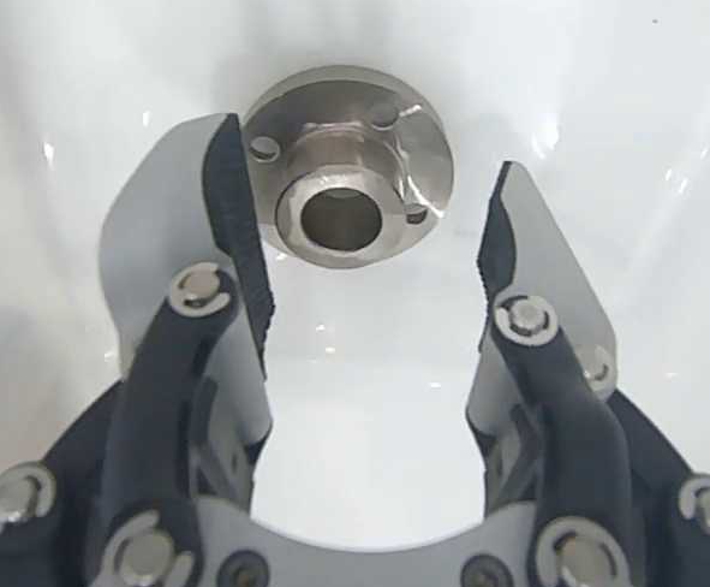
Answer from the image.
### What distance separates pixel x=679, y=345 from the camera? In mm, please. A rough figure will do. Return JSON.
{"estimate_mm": 193}

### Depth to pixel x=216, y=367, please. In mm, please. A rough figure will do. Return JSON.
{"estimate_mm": 87}

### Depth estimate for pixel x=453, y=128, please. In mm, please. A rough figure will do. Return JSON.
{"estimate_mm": 140}

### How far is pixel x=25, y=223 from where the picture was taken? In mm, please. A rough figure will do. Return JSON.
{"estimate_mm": 159}

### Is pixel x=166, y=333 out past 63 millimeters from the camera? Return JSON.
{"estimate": true}

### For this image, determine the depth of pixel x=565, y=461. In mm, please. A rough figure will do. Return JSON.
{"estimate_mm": 75}

